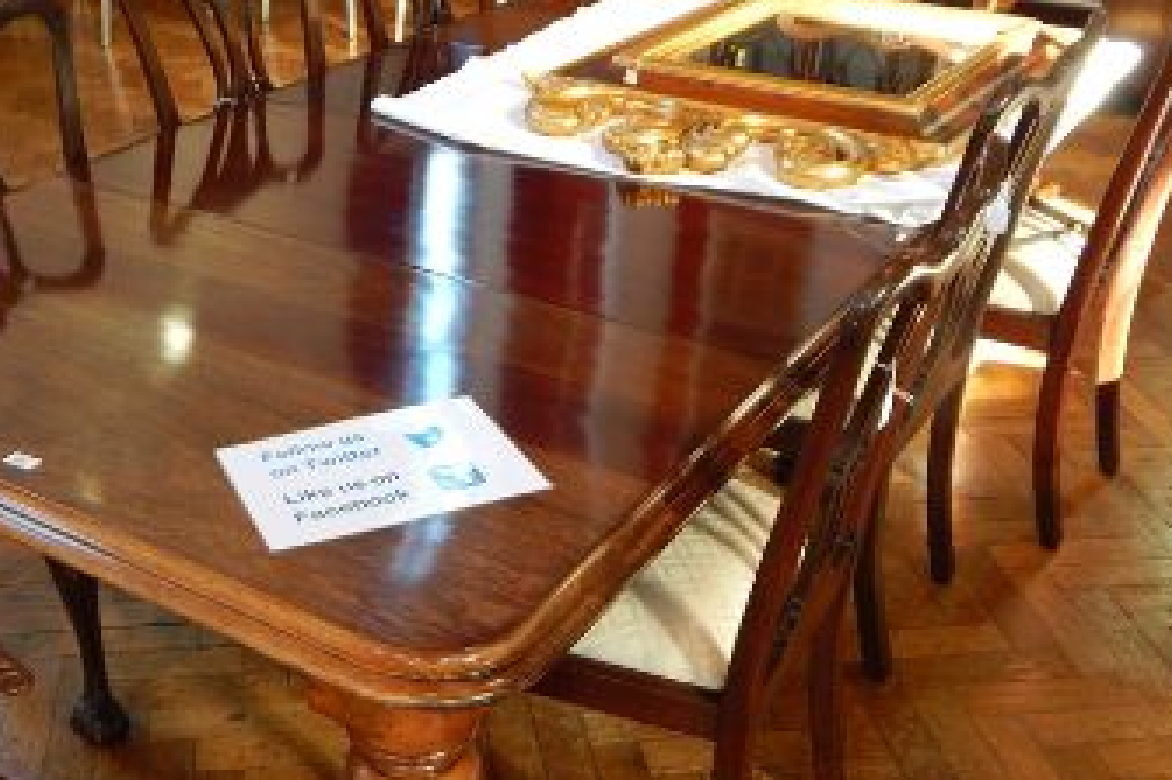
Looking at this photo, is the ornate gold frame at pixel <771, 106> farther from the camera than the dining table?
Yep

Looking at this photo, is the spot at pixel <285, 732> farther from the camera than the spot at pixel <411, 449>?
Yep

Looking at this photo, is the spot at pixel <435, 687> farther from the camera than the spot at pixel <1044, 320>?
Nope

